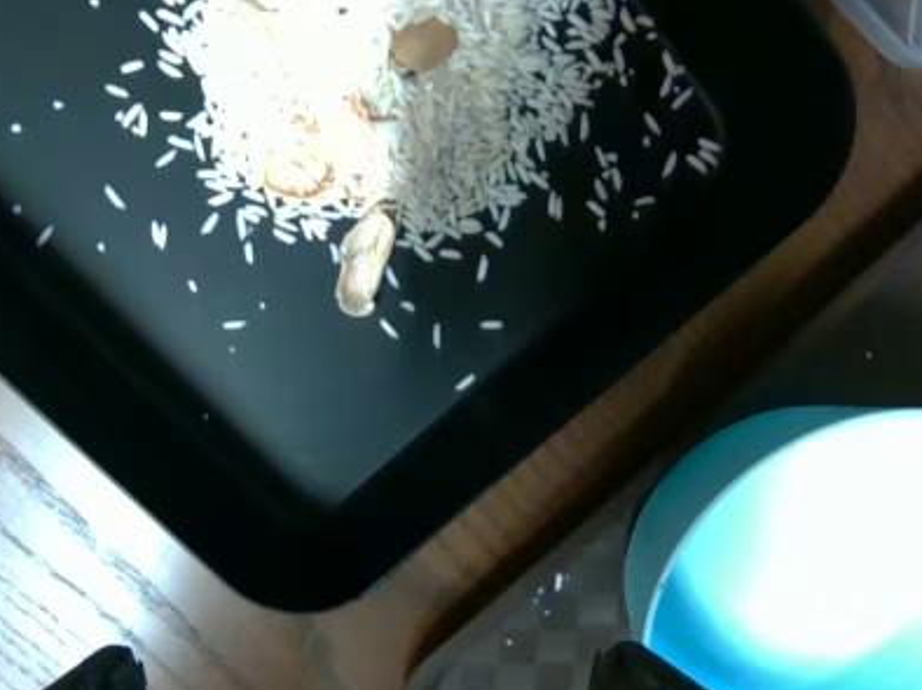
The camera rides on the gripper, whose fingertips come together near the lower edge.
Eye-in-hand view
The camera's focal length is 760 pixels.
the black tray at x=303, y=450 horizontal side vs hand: left
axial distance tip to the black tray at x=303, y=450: 12.6 cm
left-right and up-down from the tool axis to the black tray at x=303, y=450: 1.7 cm to the left and 3.6 cm down
